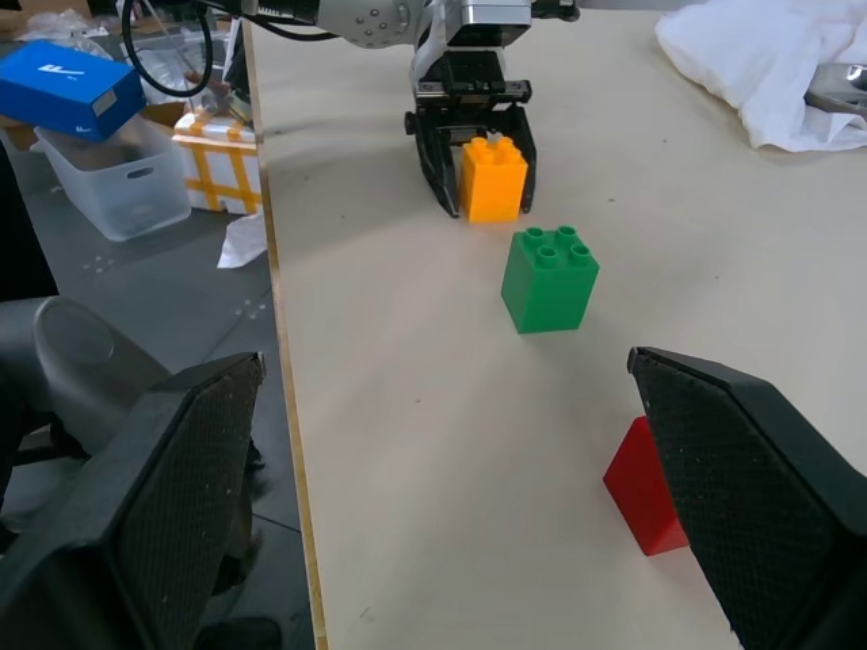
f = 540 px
Question: Checking: how far is the red cube at (657, 527) from my camera right now? (Unit: centimeters)
Answer: 17.2 cm

Question: What's the distance to the green cube at (552, 271) from the camera position? (Unit: centimeters)
Answer: 23.6 cm

Question: Can I get the width of the green cube at (552, 271)? (Unit: centimeters)
Answer: 4.5 cm

Question: Edge to edge, how wide is the orange cube at (495, 165)? (Unit: centimeters)
Answer: 3.8 cm

Question: What's the depth to the orange cube at (495, 165)? (Unit: centimeters)
Answer: 30.7 cm

